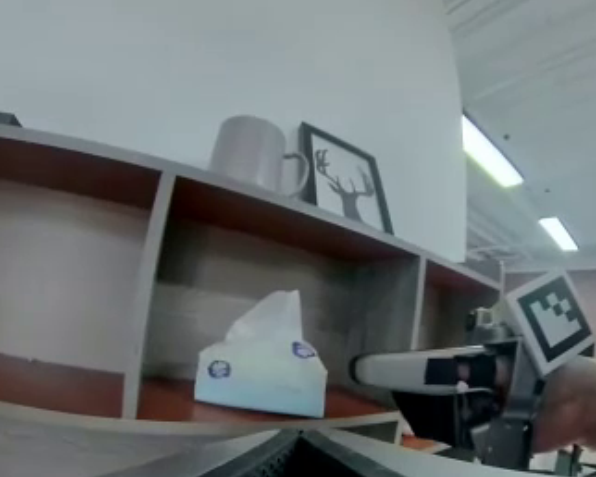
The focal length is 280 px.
Measured from the camera, pixel (456, 104) is 75 centimetres away.
In camera coordinates, pixel (247, 333) has a depth of 28 centimetres.
Taking depth into account, pixel (533, 143) and pixel (441, 122) are 229 centimetres apart.
